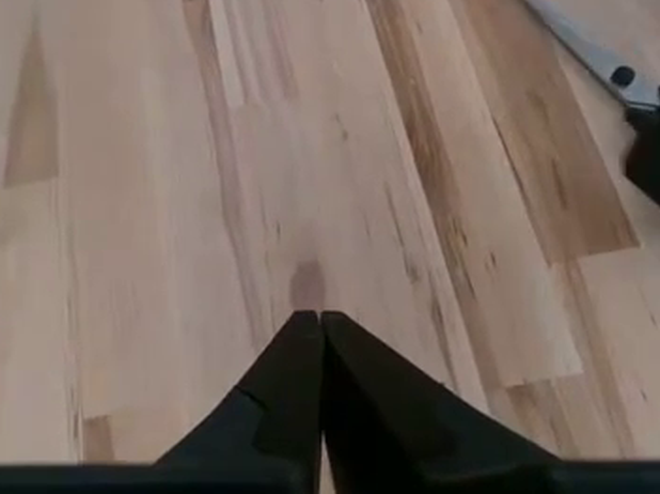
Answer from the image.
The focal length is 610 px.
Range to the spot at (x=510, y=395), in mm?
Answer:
267 mm
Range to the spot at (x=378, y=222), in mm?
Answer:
295 mm
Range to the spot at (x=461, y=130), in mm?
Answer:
311 mm
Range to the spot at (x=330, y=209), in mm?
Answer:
297 mm
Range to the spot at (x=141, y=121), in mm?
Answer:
316 mm
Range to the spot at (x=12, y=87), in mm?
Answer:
324 mm
